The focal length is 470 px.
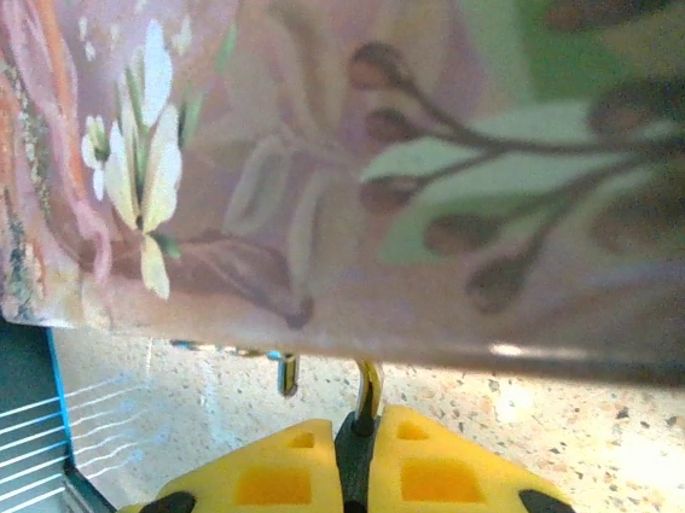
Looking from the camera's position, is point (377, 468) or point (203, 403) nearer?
point (377, 468)

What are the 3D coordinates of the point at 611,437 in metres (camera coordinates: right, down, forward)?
(0.061, 0.041, 0.105)

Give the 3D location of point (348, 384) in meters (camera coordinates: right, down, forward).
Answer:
(0.002, 0.045, 0.167)

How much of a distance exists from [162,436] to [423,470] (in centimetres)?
28.1

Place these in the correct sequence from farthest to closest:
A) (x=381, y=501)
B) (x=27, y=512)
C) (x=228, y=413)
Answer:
(x=27, y=512) → (x=228, y=413) → (x=381, y=501)

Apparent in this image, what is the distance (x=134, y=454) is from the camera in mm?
358

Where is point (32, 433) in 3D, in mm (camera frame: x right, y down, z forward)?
(-365, 209, 551)

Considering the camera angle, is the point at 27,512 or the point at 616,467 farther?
the point at 27,512

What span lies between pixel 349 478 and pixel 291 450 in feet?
0.033

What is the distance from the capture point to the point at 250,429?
0.729 feet

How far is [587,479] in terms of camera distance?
11.0cm

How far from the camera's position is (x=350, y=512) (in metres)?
0.073

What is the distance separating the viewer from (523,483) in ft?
0.207

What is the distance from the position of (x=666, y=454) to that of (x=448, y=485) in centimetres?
5.8

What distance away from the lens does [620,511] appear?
10.5 centimetres

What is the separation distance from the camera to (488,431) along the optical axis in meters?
0.128

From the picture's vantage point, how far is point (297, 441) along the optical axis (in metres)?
0.077

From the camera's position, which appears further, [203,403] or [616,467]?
[203,403]

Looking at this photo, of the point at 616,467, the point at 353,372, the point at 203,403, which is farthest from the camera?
the point at 203,403

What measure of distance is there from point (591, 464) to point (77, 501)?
591 millimetres

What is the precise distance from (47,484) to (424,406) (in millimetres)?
607

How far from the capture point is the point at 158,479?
12.84 inches

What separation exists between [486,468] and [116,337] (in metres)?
0.335
